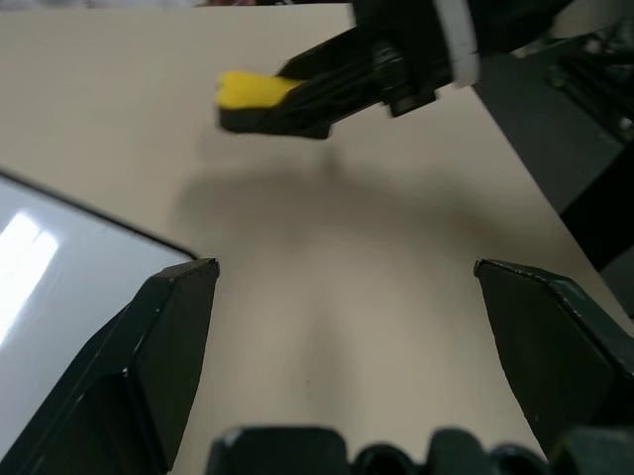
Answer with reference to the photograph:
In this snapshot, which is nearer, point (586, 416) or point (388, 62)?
point (586, 416)

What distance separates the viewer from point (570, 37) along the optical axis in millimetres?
170

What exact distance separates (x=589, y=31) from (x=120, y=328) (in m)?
0.209

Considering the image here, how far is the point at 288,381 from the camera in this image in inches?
6.35

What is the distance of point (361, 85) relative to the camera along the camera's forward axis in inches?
7.19

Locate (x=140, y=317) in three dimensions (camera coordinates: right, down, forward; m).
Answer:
(-0.030, 0.013, 0.066)

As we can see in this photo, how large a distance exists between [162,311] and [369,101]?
0.507 ft

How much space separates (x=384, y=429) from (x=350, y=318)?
0.168ft

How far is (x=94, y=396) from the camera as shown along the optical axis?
0.056 metres

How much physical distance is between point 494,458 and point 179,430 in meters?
0.055

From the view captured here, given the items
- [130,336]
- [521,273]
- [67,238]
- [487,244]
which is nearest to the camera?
[130,336]

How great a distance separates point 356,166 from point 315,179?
3.0 centimetres

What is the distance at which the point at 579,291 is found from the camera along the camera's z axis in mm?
72

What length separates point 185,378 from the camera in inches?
3.06

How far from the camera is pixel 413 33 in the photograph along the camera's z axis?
0.567ft

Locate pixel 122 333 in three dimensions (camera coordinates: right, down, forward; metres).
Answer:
(-0.032, 0.015, 0.063)

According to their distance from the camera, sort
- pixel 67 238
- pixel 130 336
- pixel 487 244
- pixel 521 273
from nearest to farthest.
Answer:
pixel 130 336 → pixel 521 273 → pixel 67 238 → pixel 487 244

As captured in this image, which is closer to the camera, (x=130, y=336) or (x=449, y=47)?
(x=130, y=336)

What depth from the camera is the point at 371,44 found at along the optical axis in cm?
18.3

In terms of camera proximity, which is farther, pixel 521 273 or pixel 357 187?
pixel 357 187

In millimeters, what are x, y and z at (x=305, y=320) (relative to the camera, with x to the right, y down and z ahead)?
(-5, 37, 182)

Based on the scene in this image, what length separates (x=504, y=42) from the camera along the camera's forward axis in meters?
0.170
